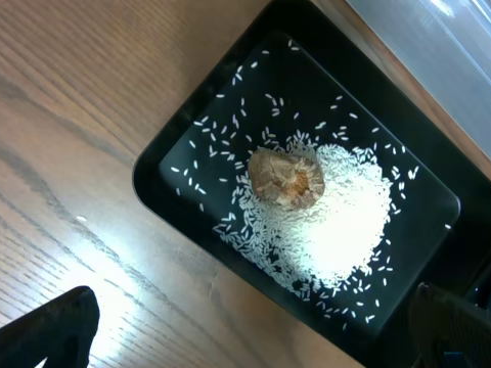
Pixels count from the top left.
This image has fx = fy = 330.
Depth aside, aligning with the shallow black tray at column 317, row 72 needs a move of 2 inches to the right and 1 inch up.
Along the gripper's pointing direction, the shallow black tray at column 317, row 72 lies ahead of the fingertips by 9 inches.
